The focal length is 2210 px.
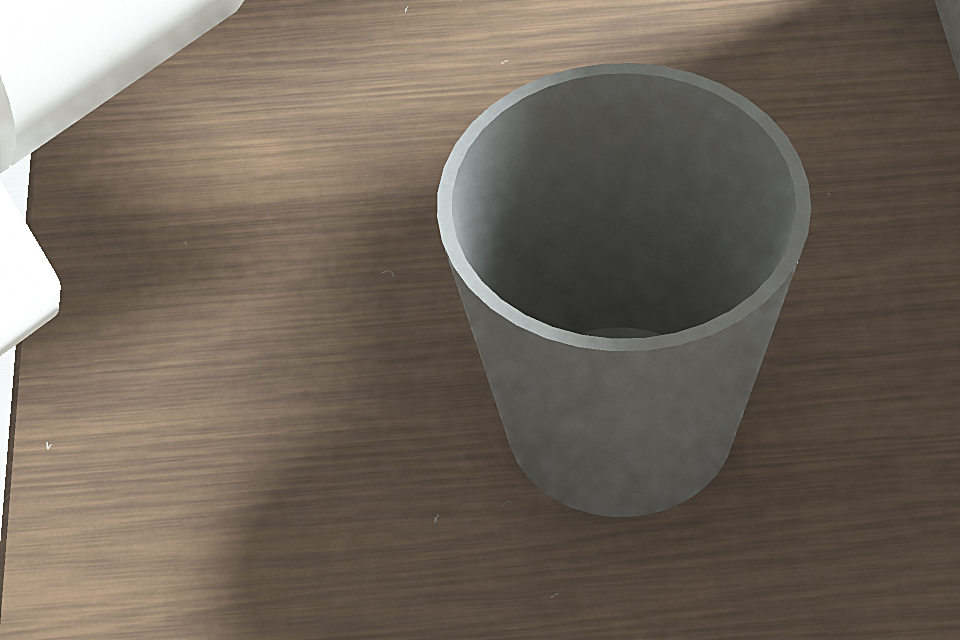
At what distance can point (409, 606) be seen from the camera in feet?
1.592

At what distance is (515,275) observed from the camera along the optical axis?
0.495 metres

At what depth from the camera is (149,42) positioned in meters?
0.426

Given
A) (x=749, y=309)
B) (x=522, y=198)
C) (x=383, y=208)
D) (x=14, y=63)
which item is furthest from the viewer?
(x=383, y=208)

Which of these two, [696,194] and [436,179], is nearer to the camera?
[696,194]

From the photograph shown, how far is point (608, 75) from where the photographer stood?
46.9 cm

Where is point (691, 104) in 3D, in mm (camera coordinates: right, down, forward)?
(45, -46, 470)

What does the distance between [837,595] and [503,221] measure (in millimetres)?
109

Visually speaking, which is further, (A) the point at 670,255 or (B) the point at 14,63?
(A) the point at 670,255

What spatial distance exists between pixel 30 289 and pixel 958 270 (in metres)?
0.229

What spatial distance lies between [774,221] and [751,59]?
12.5 centimetres

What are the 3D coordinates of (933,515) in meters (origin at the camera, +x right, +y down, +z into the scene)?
(0.101, 0.044, 0.493)

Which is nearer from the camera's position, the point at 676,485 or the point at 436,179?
the point at 676,485

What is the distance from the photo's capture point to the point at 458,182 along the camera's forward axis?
0.456 meters

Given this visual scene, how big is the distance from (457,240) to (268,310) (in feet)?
0.341

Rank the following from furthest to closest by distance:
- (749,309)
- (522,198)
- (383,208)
(383,208)
(522,198)
(749,309)

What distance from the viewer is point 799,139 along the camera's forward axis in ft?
1.840

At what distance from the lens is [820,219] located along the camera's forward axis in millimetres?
545

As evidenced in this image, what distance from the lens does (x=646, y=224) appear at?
499 mm

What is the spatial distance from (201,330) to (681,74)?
0.139 meters

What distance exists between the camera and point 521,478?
0.504 metres

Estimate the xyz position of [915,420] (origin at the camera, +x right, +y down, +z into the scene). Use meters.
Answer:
(0.100, 0.023, 0.509)
